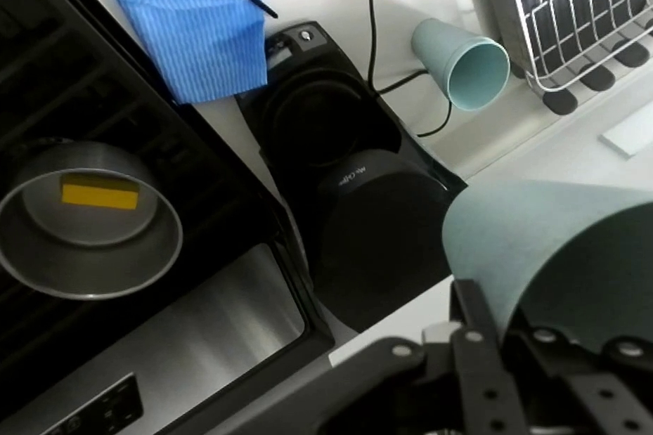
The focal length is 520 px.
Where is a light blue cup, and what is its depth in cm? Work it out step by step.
Pixel: (438, 41)
Edges: (435, 81), (483, 36)
Span in the image = √((483 - 435)² + (81 - 36)²) = 66 px
True span ≈ 7.8 cm
Distance from the camera = focal length · true span / span in the image = 520 · 7.8 / 66 = 61.5 cm
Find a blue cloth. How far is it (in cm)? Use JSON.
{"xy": [201, 34], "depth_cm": 61.5}
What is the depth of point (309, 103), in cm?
68.6
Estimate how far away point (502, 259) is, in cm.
15.7
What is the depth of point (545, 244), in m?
0.141
